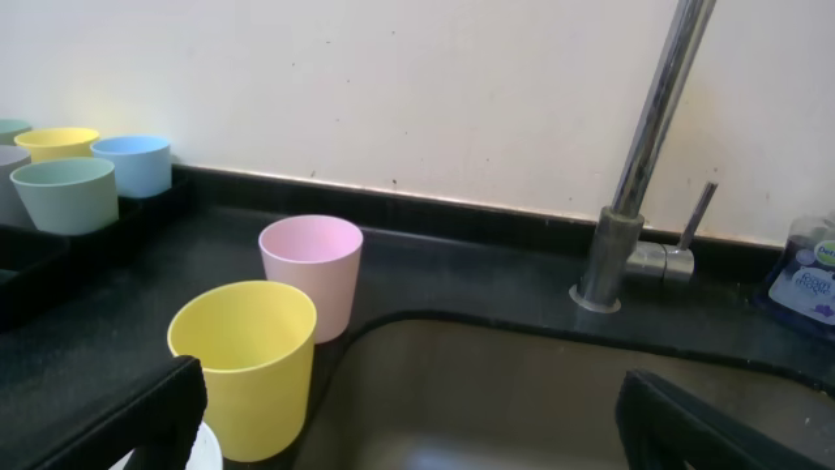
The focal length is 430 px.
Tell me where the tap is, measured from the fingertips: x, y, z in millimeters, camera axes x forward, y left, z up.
(253, -186, 87)
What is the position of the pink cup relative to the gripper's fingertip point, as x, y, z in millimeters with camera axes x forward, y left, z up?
(198, 70, 7)
